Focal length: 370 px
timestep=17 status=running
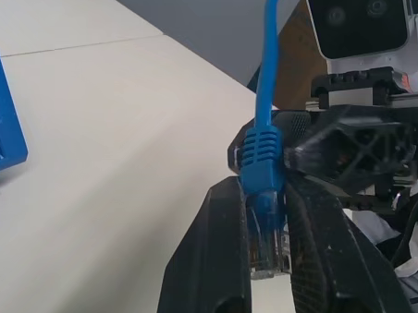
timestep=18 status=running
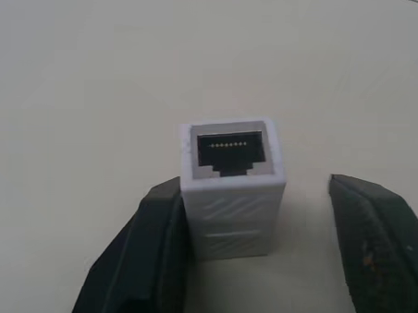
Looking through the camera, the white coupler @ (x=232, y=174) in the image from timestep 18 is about 78 millimetres away.
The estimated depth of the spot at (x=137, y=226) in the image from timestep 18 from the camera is 72 millimetres.
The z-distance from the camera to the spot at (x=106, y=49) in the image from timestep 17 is 462 millimetres.
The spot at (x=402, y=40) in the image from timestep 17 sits 144 millimetres from the camera.
